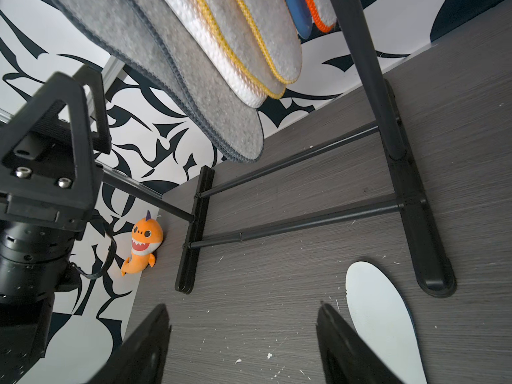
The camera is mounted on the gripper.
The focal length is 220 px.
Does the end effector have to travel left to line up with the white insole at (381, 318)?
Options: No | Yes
No
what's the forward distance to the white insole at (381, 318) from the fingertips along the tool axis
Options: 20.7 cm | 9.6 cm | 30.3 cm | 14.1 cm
14.1 cm
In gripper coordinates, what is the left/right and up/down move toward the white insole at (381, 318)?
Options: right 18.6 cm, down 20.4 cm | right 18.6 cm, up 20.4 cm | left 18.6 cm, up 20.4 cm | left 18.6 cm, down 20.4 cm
right 18.6 cm, down 20.4 cm
